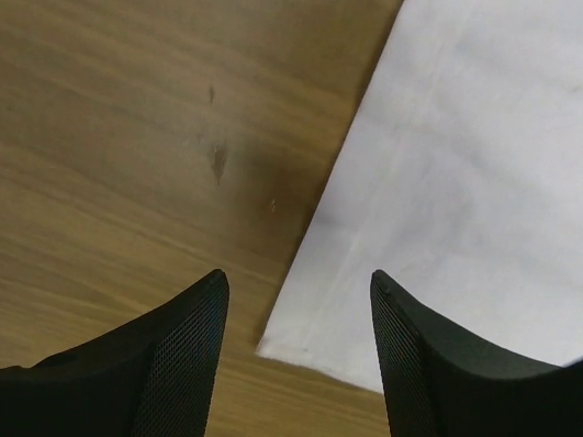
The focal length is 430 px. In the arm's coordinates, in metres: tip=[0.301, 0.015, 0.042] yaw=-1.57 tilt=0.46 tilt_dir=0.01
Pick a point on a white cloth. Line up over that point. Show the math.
White cloth: pixel (499, 174)
Spot straight below the gripper: (299, 241)
Offset right in the picture ≈ 0.076 m
Offset up in the picture ≈ 0.030 m
Picture right, in the arm's axes = (cos(yaw), sin(yaw)) = (cos(-1.57), sin(-1.57)) = (0.001, -1.000)
Picture up, in the arm's axes = (-sin(yaw), cos(yaw)) = (1.000, 0.001)
Move = offset right × picture right + offset up × picture up = 0.076 × (0.001, -1.000) + 0.030 × (1.000, 0.001) = (0.030, -0.076) m
Target = tip + move = (0.301, 0.015) + (0.030, -0.076) = (0.331, -0.061) m
Distance to move = √(0.030² + (-0.076)²) = 0.082 m
Lined up before moving (within 0.02 m)? 0.082 ≥ 0.02, so no
